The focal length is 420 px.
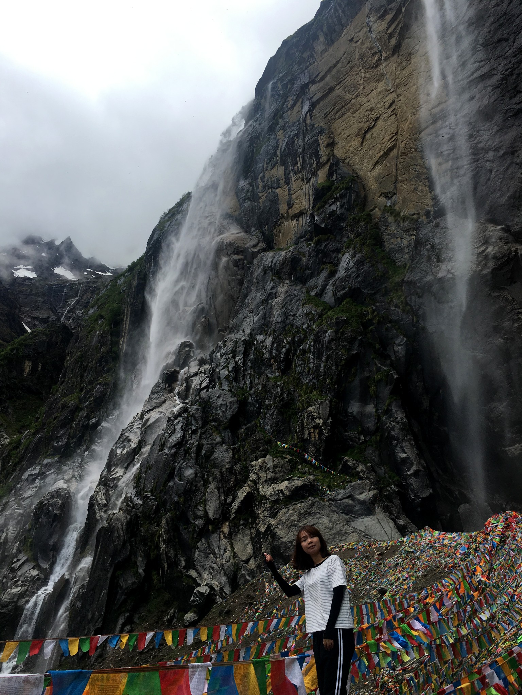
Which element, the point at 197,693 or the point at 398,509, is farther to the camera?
the point at 398,509

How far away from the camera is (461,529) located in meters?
14.8

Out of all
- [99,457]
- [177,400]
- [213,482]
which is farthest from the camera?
[99,457]

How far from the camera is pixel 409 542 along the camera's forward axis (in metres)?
11.1

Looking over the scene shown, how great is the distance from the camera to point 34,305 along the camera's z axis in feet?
258

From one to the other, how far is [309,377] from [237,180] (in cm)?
2498

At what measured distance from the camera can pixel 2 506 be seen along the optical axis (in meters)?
31.1

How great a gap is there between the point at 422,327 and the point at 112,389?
2765 centimetres

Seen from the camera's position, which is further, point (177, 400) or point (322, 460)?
point (177, 400)

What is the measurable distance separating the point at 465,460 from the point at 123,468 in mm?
17193

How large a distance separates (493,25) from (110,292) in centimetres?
4813

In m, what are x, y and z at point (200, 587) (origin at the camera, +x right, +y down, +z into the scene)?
(-2.12, 8.42, 14.87)

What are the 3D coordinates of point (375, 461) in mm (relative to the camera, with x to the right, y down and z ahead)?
(4326, 4301, 16078)

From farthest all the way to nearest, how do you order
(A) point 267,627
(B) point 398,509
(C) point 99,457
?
1. (C) point 99,457
2. (B) point 398,509
3. (A) point 267,627

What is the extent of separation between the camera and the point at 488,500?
14.7 meters

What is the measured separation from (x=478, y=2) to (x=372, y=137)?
7.21m

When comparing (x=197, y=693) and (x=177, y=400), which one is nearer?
(x=197, y=693)

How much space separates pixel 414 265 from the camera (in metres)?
18.5

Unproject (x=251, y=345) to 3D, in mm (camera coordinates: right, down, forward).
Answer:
(-511, -102, 23234)

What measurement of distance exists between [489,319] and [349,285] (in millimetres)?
6617

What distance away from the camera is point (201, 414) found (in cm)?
2089

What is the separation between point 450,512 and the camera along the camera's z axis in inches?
594

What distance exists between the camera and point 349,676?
193 inches
